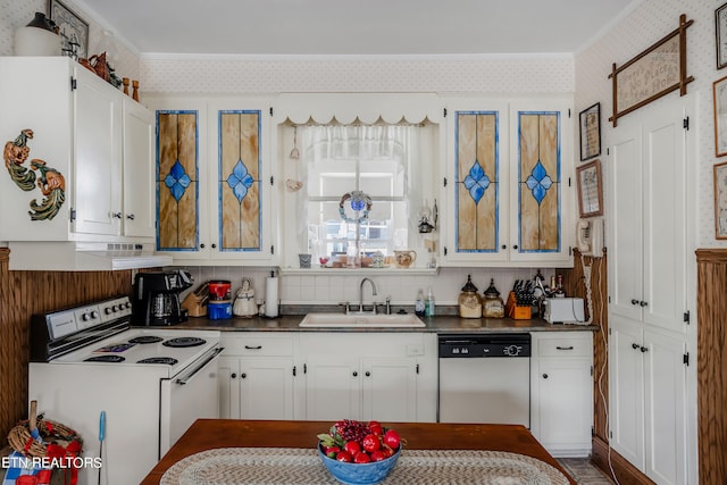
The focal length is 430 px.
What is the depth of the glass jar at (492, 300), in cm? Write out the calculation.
Edge pixels: (492, 277), (492, 318)
Physical size ≈ 30.5 cm
Size in the image = 318 − 277 = 41 px
Depth = focal length × physical size ÷ size in the image = 430 × 30.5 ÷ 41 = 319.9 cm
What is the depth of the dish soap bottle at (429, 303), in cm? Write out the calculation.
Edge pixels: (430, 286), (430, 317)
Physical size ≈ 24.1 cm
Size in the image = 317 − 286 = 31 px
Depth = focal length × physical size ÷ size in the image = 430 × 24.1 ÷ 31 = 334.3 cm
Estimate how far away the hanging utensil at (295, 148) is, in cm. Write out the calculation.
Edge pixels: (296, 126), (292, 159)
Physical size ≈ 26.1 cm
Size in the image = √((296 − 292)² + (159 − 126)²) = 33 px
Depth = focal length × physical size ÷ size in the image = 430 × 26.1 ÷ 33 = 340.1 cm
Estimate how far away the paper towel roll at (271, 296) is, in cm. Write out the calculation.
Edge pixels: (271, 275), (271, 317)
Physical size ≈ 31.7 cm
Size in the image = 317 − 275 = 42 px
Depth = focal length × physical size ÷ size in the image = 430 × 31.7 ÷ 42 = 324.5 cm
